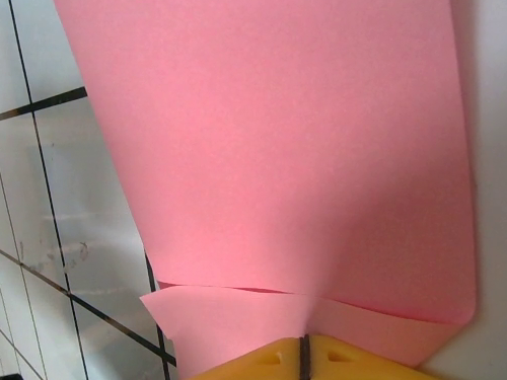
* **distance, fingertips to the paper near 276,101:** 6 cm.
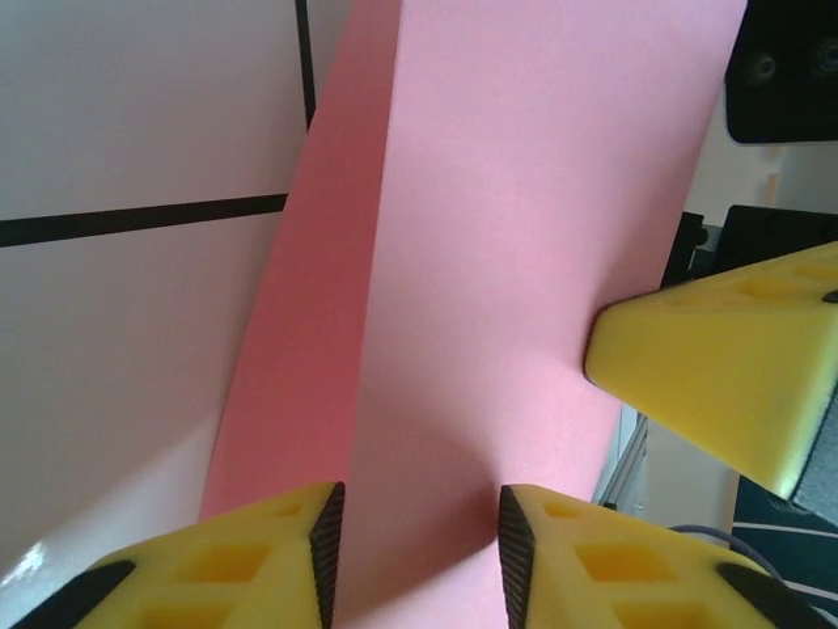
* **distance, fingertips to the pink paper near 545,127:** 7 cm.
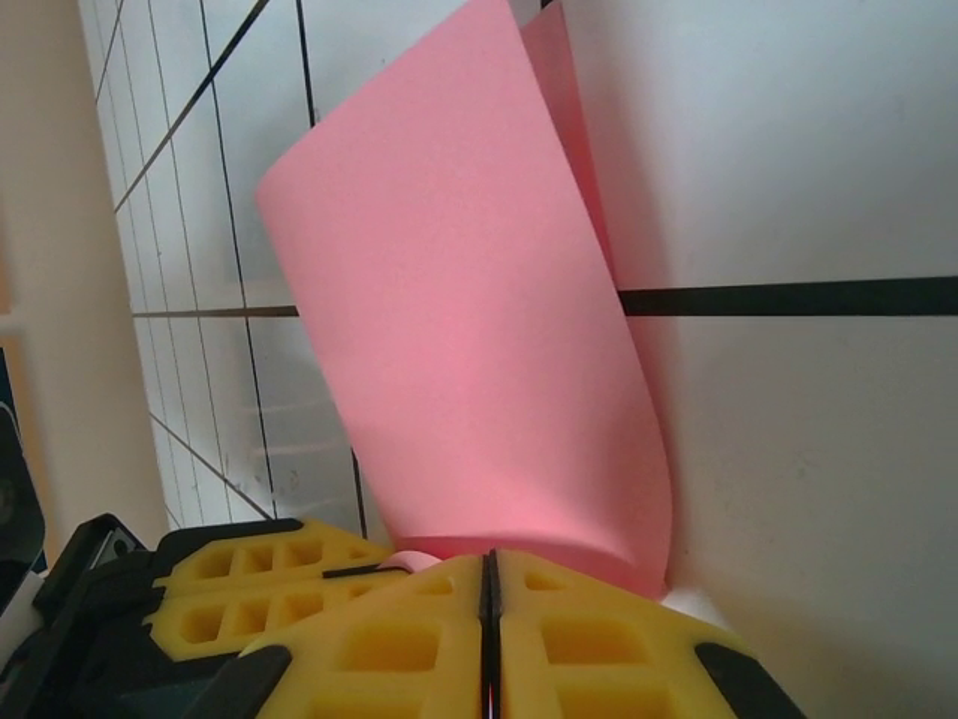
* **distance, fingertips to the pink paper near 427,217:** 7 cm.
